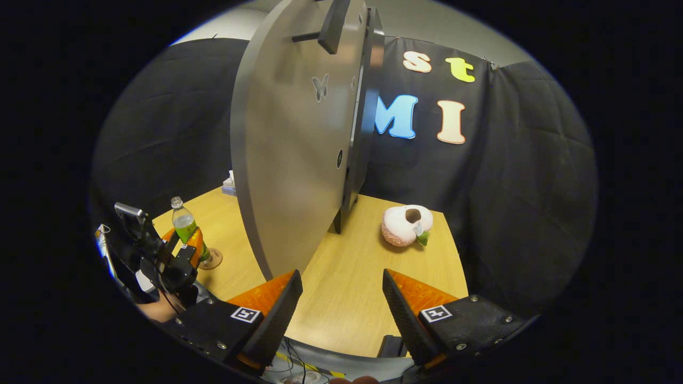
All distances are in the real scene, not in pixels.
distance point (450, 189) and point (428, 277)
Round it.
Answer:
25 in.
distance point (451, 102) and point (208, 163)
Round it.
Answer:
61 in.
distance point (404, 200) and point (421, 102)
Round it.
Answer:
25 in.
